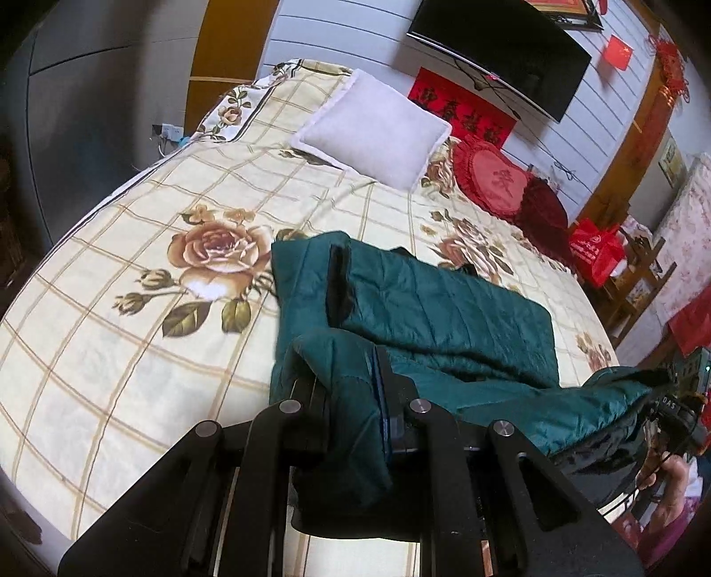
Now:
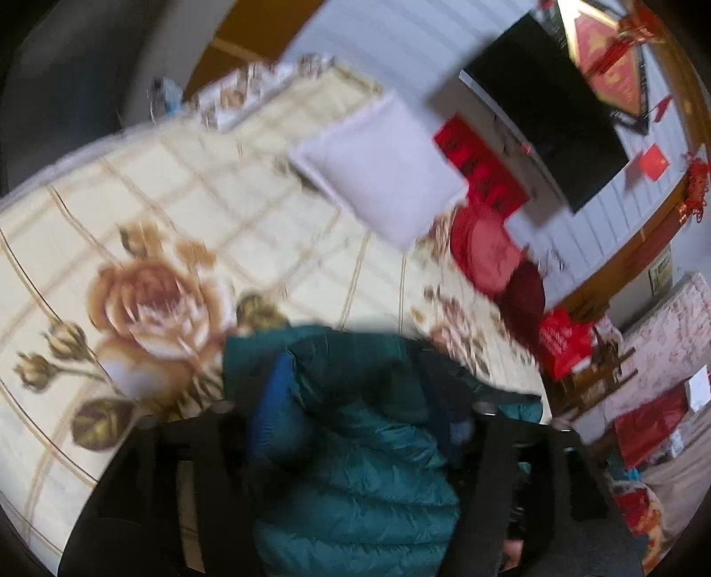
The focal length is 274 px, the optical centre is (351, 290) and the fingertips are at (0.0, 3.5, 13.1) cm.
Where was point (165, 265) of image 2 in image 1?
[220, 225]
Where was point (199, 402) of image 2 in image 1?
[257, 290]
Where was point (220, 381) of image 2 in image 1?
[270, 276]
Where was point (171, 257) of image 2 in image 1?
[222, 221]
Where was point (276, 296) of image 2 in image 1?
[303, 227]
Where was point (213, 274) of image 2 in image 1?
[255, 223]
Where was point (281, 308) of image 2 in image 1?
[308, 233]
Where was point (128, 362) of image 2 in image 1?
[204, 280]
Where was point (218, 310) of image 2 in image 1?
[263, 241]
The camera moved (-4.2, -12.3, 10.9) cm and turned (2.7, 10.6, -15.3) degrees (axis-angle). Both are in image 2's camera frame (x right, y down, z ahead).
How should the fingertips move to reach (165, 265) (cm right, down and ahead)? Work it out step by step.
Same point in image 1: (220, 225)
Lens distortion: too large to triangulate
Depth ≈ 25.9 cm
Right of the camera ≈ -21.2 cm
Down from the camera ≈ -2.9 cm
Offset = (right, down, depth) - fingertips = (-21.2, -2.9, 25.9) - (0.0, 3.5, 13.1) = (-21.2, -6.4, 12.8) cm
Would closing now pinch that exact spot? no
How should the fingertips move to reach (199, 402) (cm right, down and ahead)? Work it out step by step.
Same point in image 1: (257, 290)
Lens distortion: too large to triangulate
Depth ≈ 20.0 cm
Right of the camera ≈ -13.5 cm
Down from the camera ≈ 9.9 cm
Offset = (right, down, depth) - fingertips = (-13.5, 9.9, 20.0) - (0.0, 3.5, 13.1) = (-13.5, 6.4, 6.9) cm
Would closing now pinch that exact spot? no
